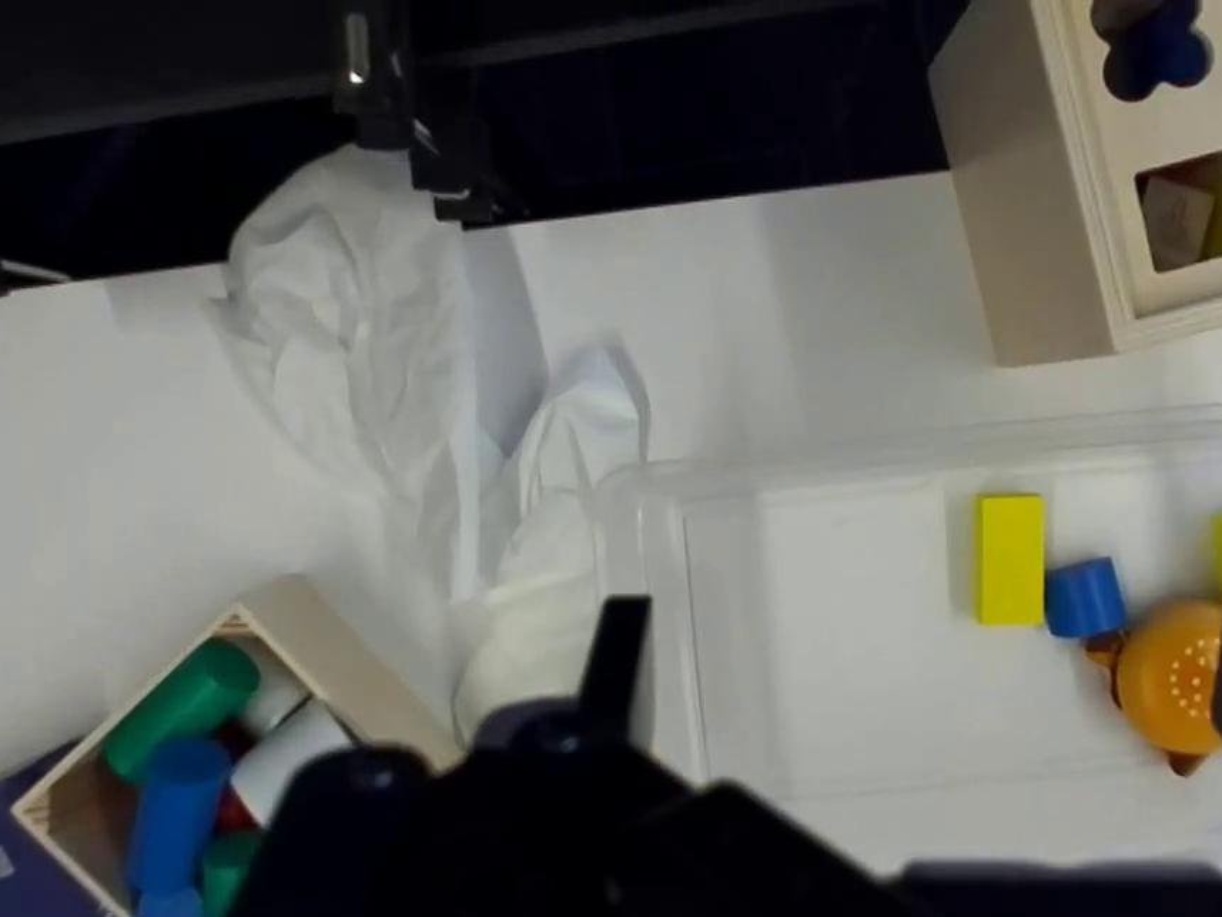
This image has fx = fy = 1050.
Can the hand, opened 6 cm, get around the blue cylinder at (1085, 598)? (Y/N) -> Y
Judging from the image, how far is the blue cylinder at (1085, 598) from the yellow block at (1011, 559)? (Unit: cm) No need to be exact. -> 4 cm
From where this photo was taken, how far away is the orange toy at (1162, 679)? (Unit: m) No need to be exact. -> 0.47 m
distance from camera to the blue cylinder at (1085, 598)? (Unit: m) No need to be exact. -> 0.47 m
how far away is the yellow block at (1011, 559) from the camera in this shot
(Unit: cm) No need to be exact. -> 48 cm
